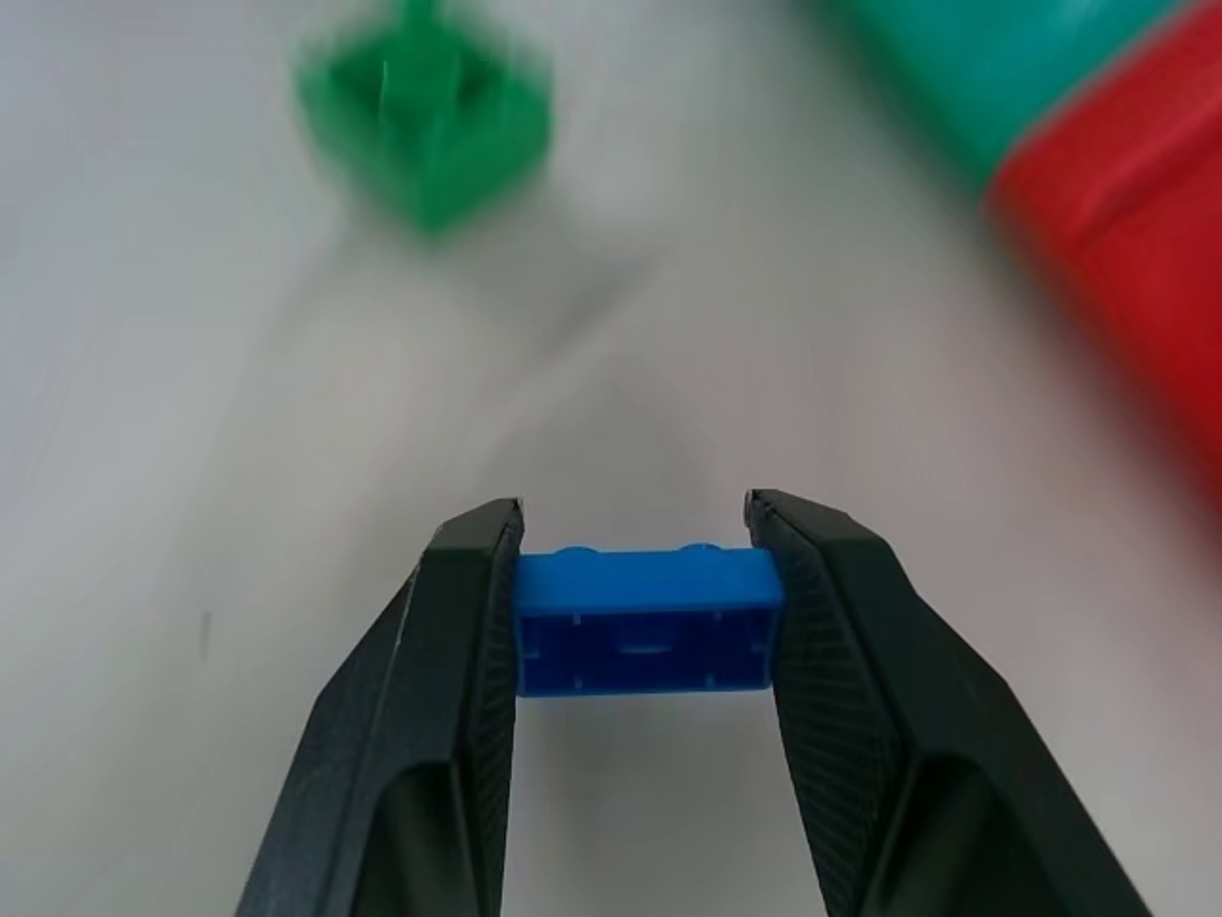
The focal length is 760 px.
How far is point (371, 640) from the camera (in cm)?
6.9
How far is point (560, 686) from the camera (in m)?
0.089
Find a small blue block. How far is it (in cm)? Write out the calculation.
Pixel: (644, 625)
Opposite edges: (518, 622), (776, 618)
Span in the image = sqrt((776 - 518)**2 + (622 - 618)**2) = 258 px
Actual span ~ 2.8 cm
Depth = focal length * actual span / span in the image = 760 * 2.8 / 258 = 8.2 cm
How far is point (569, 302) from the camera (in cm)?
13.7
